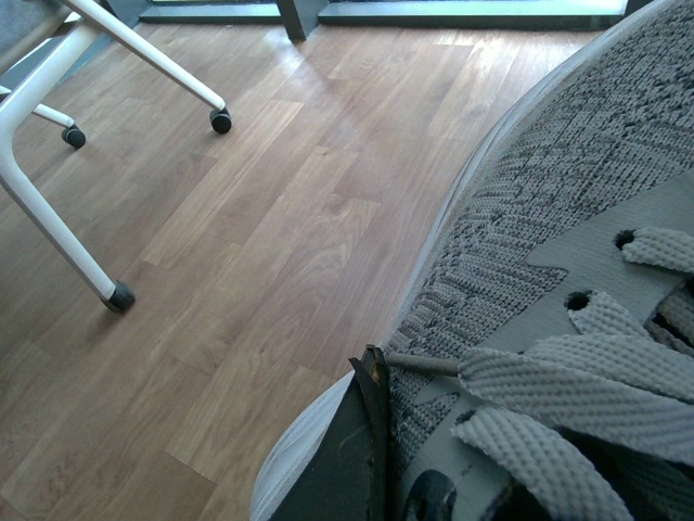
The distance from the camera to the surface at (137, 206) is 47in.
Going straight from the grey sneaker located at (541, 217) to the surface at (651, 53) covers 2in.
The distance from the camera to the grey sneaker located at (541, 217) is 4in.
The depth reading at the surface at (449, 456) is 3in.
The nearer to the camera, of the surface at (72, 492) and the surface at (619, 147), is the surface at (619, 147).
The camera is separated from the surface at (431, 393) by 3in.
